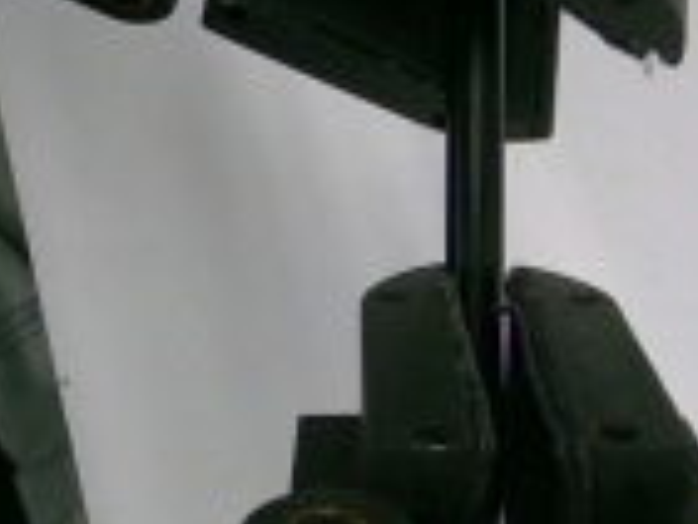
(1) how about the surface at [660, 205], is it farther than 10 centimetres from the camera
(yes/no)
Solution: Yes
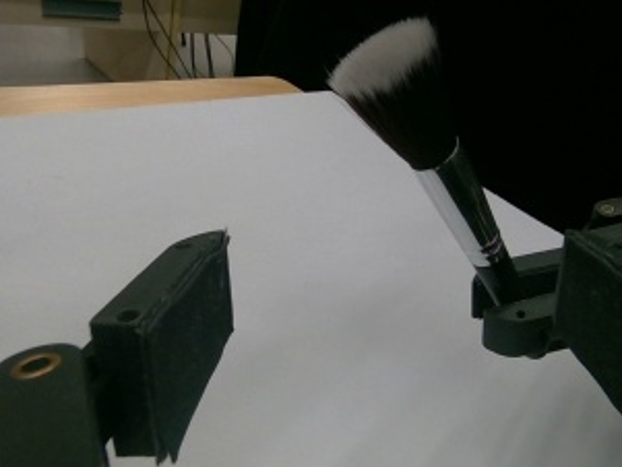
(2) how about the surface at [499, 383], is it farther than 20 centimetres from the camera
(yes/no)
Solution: Yes
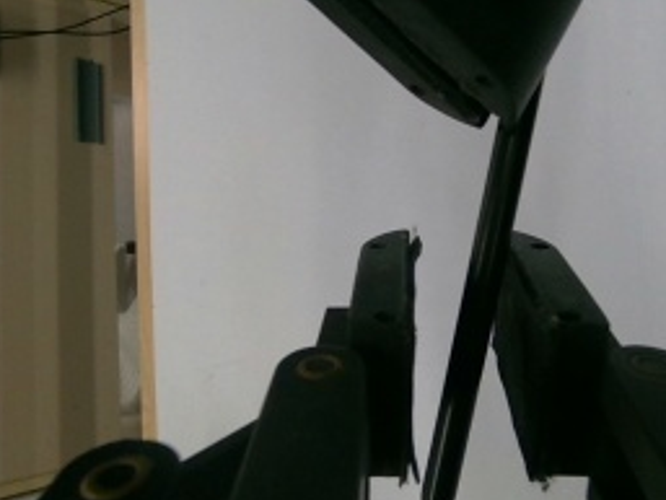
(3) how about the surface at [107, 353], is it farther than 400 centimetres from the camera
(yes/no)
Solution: No
